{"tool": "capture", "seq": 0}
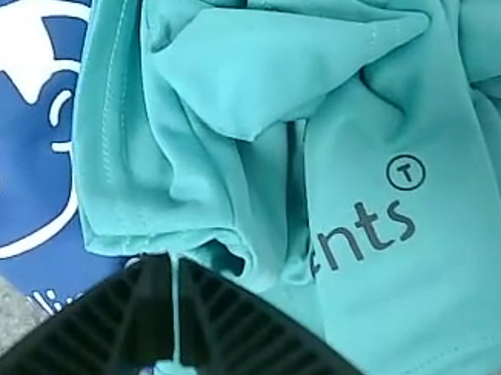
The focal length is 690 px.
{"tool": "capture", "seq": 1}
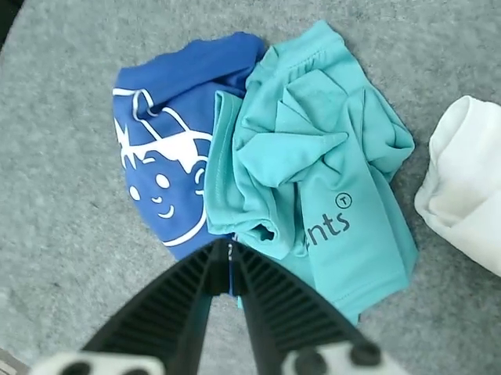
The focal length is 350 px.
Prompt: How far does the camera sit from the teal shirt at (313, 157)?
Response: 24.7 centimeters

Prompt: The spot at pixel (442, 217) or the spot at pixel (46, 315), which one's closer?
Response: the spot at pixel (442, 217)

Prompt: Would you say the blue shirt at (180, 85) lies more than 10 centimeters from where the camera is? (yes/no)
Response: yes

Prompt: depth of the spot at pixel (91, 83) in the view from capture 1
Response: 33.7 centimeters

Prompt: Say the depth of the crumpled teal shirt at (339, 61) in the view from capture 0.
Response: 19.6 centimeters

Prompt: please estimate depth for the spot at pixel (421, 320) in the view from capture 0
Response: 22.5 centimeters

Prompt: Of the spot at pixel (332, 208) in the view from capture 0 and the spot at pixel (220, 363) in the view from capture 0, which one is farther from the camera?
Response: the spot at pixel (332, 208) in the view from capture 0

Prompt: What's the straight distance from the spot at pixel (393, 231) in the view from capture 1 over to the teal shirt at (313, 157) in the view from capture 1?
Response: 8.0 centimeters

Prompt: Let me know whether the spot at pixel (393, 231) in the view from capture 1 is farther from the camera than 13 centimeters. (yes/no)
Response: yes

